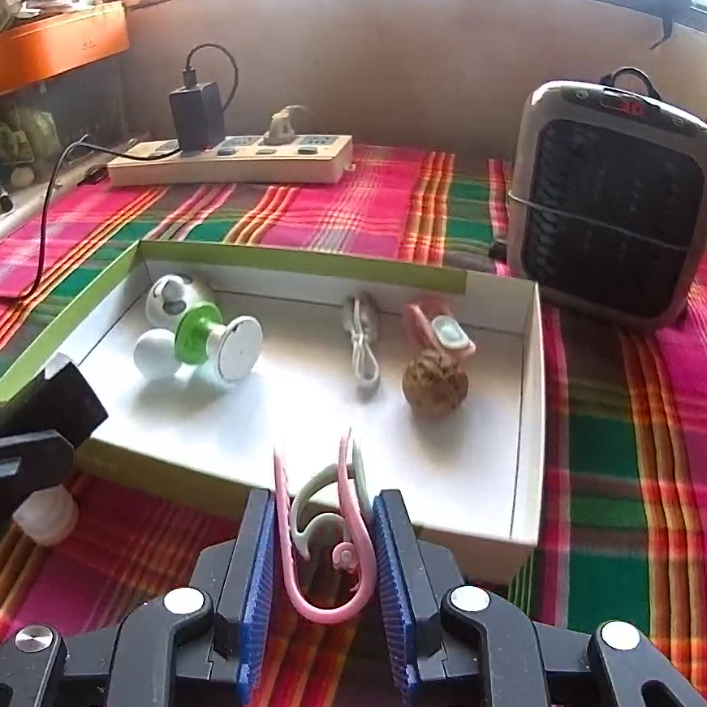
Left/right direction to push the tray at (190, 441) to the walnut: right.
Moving the power strip over to the pink clip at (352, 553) requires a horizontal shift in the frame to the right.
Pushing the tray at (190, 441) to the pink clip moves it, in depth from the camera, closer
